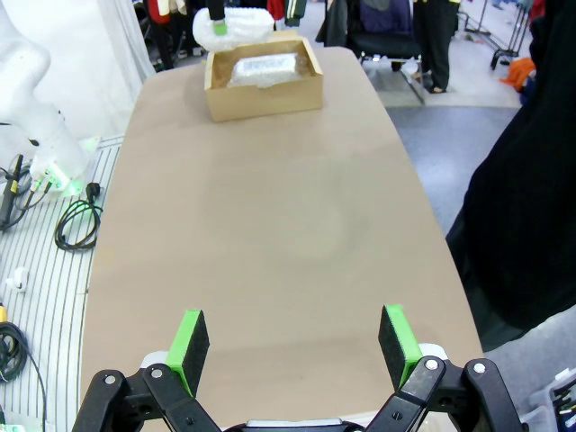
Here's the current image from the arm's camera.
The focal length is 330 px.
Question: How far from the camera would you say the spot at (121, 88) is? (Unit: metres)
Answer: 1.68 metres

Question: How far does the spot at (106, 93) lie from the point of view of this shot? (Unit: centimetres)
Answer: 167 centimetres

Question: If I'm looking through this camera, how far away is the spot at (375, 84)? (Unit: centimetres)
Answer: 227 centimetres

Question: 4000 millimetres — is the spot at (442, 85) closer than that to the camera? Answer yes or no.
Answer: yes

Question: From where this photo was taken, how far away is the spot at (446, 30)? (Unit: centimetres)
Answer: 185 centimetres

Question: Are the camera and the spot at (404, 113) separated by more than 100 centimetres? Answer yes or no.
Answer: yes

